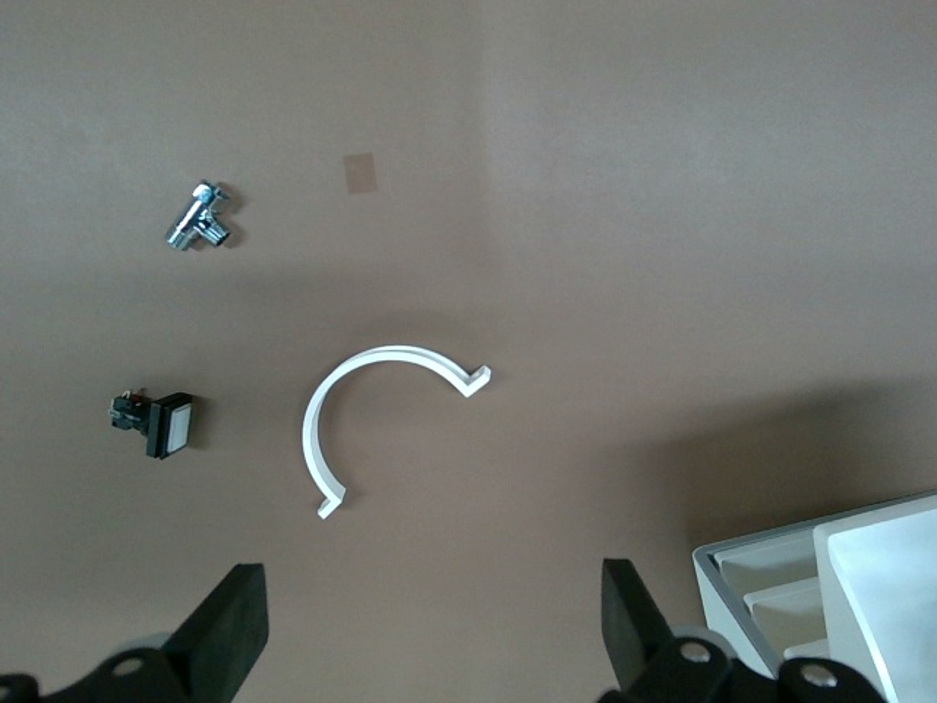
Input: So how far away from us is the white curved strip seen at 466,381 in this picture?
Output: 48.4 centimeters
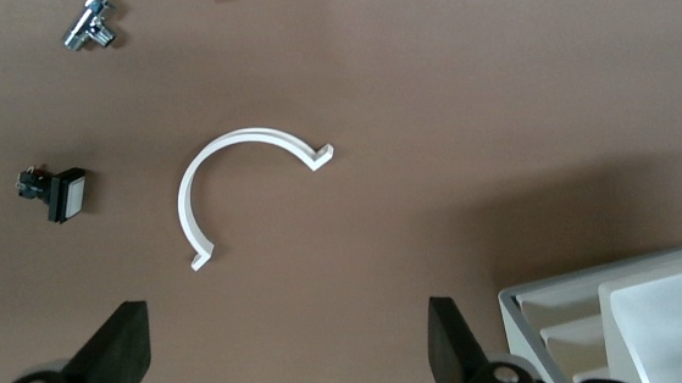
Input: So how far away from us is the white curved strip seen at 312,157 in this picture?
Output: 48.8 centimeters
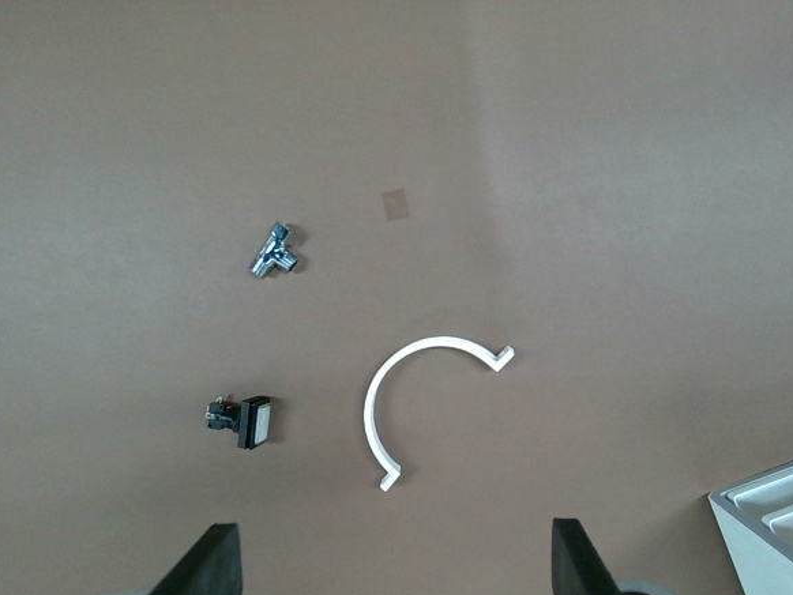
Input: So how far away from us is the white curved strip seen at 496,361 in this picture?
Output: 54.3 centimeters
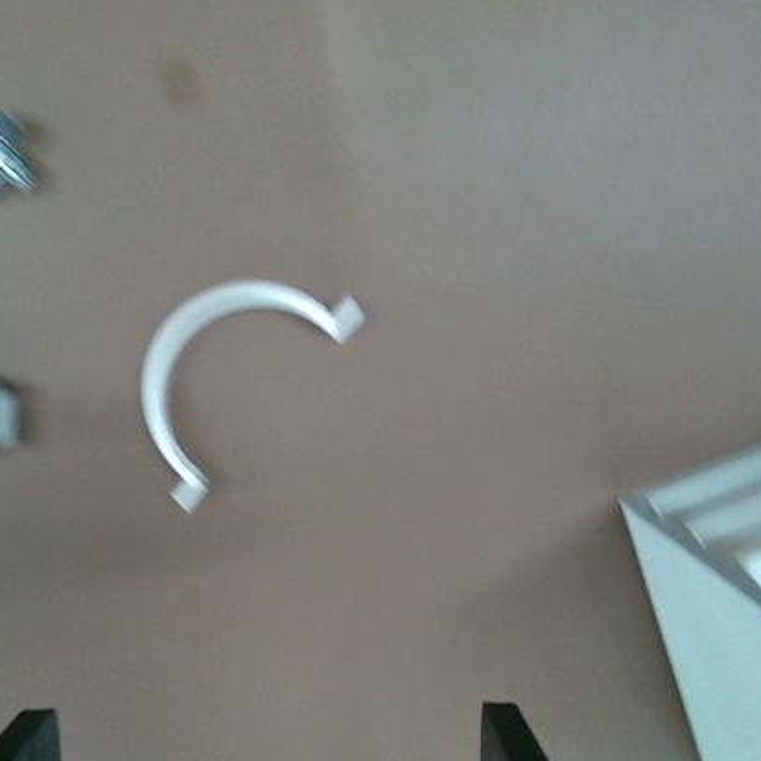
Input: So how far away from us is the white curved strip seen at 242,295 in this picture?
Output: 51.2 centimeters
